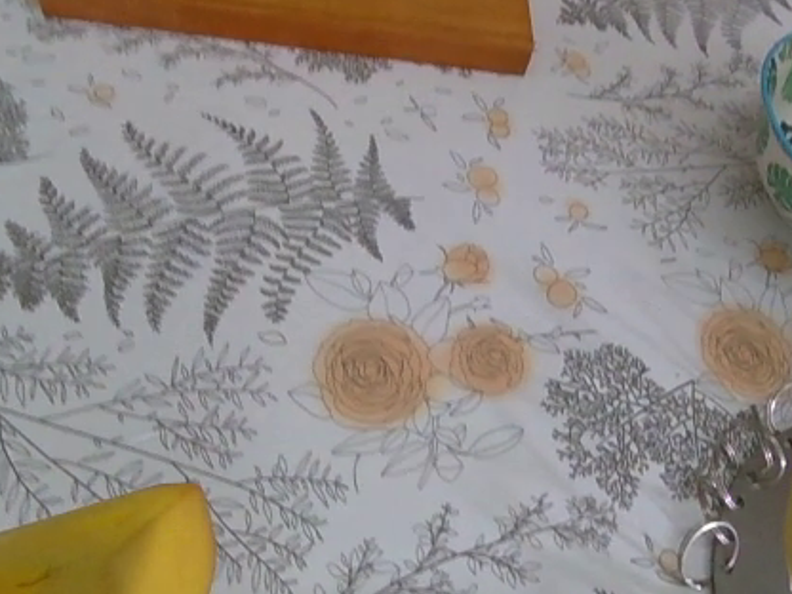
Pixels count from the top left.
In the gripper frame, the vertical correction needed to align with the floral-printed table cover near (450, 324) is 2.9 inches down.
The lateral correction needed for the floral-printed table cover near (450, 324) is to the left.
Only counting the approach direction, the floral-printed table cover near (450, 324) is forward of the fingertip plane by 6.4 inches.
